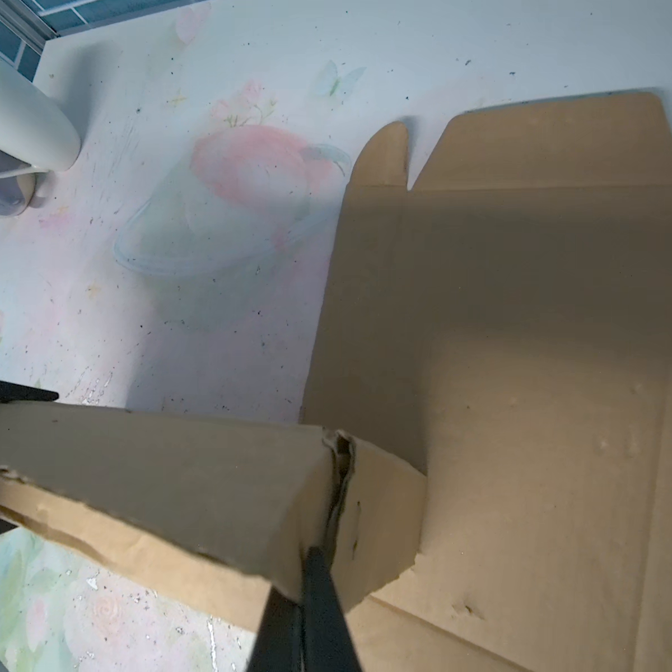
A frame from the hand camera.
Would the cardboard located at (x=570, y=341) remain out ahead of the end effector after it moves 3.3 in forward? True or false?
True.
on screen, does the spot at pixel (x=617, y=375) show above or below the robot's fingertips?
Above.
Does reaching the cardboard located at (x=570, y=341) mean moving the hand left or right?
Right.
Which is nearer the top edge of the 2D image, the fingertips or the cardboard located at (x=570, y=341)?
The cardboard located at (x=570, y=341).
